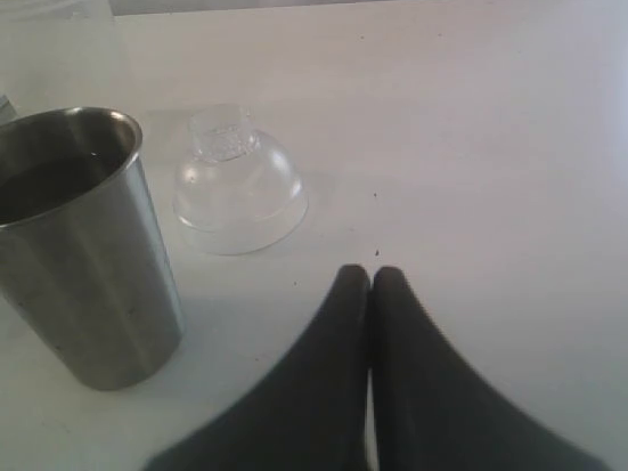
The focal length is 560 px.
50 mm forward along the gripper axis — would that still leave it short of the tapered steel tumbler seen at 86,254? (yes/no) yes
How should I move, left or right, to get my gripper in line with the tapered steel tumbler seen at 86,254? Left, I think.
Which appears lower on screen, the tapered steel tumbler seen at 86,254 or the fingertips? The fingertips are lower in the 2D image.
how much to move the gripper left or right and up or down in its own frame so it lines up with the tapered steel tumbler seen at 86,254 It's 115 mm left and 40 mm down.
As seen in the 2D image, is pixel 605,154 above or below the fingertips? Pixel 605,154 appears above the fingertips in the 2D image.
